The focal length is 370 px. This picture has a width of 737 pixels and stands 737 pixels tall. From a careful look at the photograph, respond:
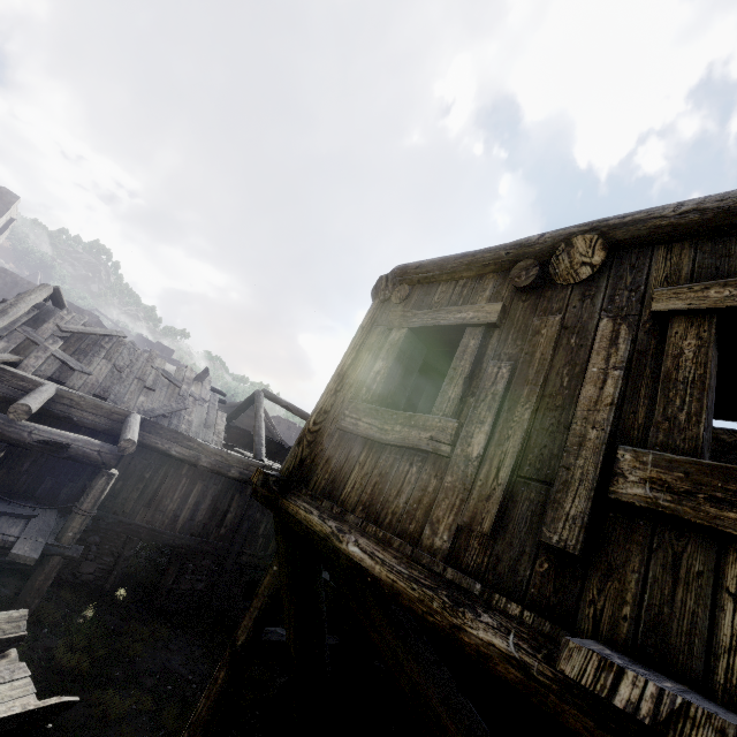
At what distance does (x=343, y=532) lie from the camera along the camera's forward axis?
9.38 feet

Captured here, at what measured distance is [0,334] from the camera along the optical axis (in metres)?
11.1

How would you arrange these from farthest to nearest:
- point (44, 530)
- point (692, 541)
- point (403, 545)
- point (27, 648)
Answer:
point (44, 530)
point (27, 648)
point (403, 545)
point (692, 541)

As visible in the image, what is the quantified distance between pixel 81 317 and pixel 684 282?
58.4 feet

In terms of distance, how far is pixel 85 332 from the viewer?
44.4ft

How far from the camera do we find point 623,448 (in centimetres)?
199

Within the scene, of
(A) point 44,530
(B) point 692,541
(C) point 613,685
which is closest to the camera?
(C) point 613,685

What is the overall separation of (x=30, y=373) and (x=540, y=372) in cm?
1371

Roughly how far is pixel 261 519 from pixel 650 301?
13.9 meters

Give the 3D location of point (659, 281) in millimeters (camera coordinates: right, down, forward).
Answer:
(1956, -585, 2479)

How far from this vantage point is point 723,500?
164cm

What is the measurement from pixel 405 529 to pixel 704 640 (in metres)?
1.58

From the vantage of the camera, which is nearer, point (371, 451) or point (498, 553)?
point (498, 553)

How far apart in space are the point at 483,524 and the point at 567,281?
1.97 meters

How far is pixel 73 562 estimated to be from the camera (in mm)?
10445

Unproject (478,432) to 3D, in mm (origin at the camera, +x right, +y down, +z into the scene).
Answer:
(794, 461, 2660)

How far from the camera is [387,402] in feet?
12.1

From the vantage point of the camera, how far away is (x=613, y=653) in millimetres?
1516

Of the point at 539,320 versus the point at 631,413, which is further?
the point at 539,320

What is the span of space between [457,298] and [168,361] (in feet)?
220

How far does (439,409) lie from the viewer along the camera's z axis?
301cm

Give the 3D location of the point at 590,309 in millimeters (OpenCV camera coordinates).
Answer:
(1617, -433, 2688)

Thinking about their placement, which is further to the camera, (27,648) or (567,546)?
(27,648)
